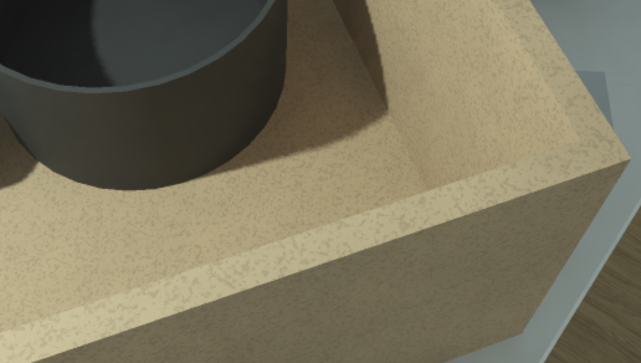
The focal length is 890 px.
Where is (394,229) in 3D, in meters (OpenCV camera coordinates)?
(0.023, 0.015, 0.281)

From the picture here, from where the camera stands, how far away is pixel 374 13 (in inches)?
18.46

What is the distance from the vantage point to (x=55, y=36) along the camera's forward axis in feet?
1.699

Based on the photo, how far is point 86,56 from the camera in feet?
1.678

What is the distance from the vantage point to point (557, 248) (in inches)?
13.67

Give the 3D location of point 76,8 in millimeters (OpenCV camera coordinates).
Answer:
(-146, -104, 529)

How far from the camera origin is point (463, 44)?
1.205ft

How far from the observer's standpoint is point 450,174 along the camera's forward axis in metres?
0.434

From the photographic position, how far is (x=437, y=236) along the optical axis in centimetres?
29.1

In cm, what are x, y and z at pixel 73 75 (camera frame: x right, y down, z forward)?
(-14.1, -6.1, 50.5)

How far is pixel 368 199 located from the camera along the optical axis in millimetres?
474

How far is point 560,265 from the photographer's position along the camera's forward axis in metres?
0.369
